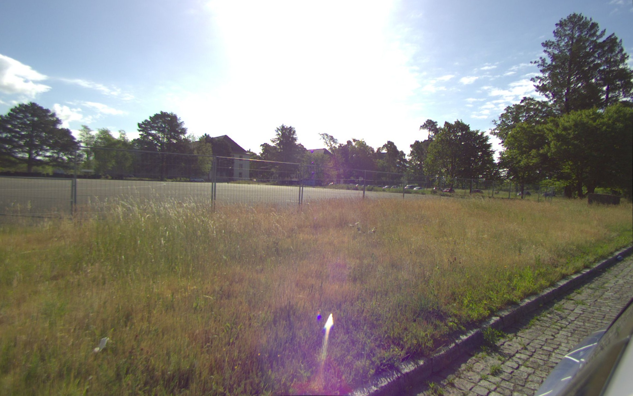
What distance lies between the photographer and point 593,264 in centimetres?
669

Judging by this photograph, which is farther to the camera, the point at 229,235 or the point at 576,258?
the point at 576,258

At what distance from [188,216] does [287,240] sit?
6.19 feet

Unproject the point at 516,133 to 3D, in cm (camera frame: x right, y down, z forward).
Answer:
(2797, -799, 4476)

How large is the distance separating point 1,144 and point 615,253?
98188mm

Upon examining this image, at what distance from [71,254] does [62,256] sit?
0.10m

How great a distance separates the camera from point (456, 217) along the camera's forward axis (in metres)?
9.27

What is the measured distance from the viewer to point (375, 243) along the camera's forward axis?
6558 mm

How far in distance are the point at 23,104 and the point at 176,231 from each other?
9787cm

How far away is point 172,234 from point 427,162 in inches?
2189

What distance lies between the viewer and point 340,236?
22.3 ft

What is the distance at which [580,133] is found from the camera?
36.7m

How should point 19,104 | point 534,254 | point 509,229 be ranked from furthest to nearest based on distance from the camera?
point 19,104 → point 509,229 → point 534,254

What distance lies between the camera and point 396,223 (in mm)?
8178

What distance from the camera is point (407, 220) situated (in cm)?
909

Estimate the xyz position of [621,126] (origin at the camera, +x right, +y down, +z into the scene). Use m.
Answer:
(31.63, -6.62, 33.41)

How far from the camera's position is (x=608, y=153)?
1524 inches

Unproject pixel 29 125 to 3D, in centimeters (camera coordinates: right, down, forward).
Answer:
(-6311, -1475, 7316)

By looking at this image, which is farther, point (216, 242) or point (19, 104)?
point (19, 104)

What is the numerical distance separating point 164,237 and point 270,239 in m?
1.77

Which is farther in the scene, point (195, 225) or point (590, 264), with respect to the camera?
point (590, 264)

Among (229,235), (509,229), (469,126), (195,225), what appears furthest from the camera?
(469,126)

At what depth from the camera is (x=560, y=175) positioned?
3789 cm
